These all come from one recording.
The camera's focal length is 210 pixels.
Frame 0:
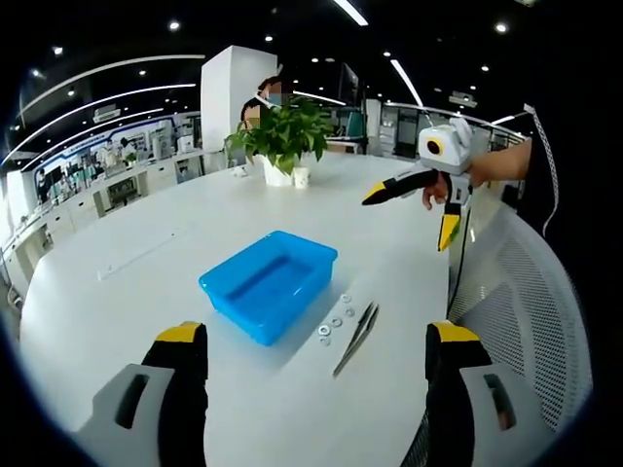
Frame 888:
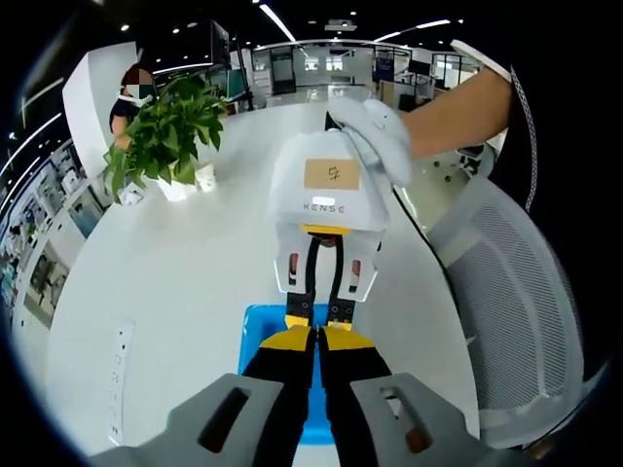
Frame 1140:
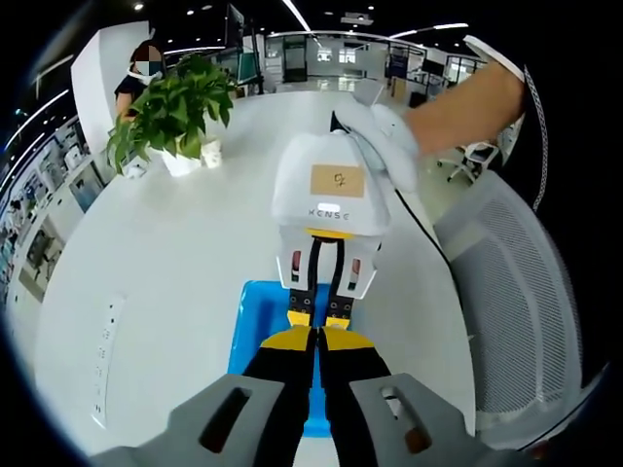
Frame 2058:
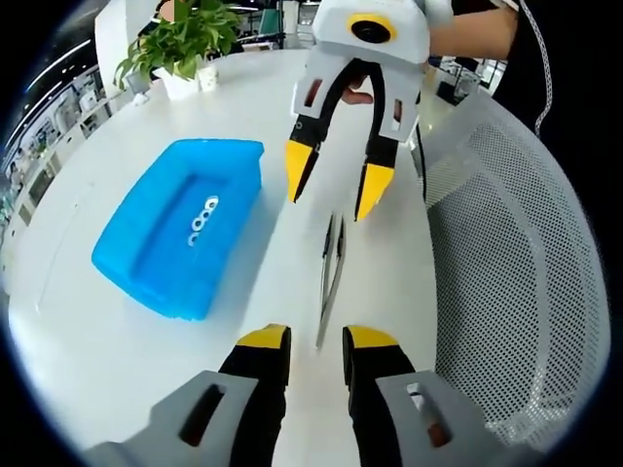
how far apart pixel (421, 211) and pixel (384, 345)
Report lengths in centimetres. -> 18.1 cm
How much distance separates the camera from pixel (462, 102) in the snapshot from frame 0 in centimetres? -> 343.9 cm
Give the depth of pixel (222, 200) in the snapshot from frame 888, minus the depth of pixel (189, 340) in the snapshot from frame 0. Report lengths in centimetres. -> 41.4 cm
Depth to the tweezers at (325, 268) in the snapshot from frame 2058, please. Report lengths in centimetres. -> 17.1 cm
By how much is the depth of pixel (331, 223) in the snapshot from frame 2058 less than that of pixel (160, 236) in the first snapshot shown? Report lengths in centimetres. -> 22.6 cm
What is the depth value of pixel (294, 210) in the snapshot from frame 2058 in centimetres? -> 20.2 cm
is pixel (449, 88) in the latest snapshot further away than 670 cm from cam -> nope
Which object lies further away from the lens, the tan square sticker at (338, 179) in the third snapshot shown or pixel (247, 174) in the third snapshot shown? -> pixel (247, 174) in the third snapshot shown
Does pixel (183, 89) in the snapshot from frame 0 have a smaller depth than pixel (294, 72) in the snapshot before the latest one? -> yep
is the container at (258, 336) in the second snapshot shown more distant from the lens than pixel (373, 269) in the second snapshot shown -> yep
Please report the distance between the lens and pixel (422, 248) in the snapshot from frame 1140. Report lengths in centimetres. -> 32.0 cm
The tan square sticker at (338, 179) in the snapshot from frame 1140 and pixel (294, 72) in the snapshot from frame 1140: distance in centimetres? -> 586.1 cm
